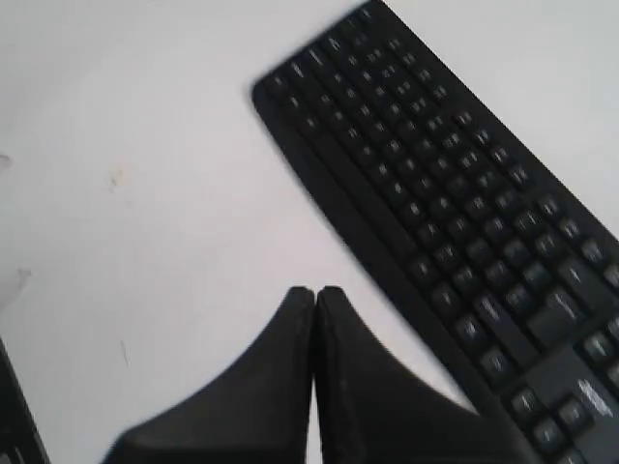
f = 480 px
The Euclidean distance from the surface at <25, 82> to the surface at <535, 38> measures 45.1 centimetres.
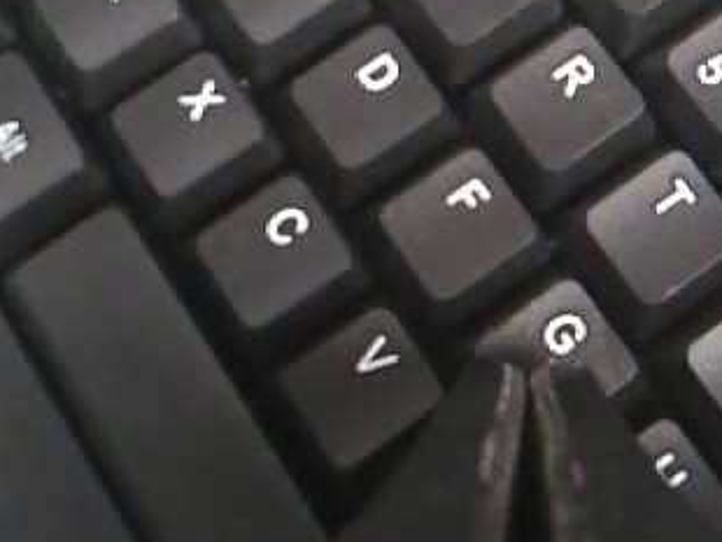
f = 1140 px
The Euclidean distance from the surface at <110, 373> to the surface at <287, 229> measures 2.5 centimetres.
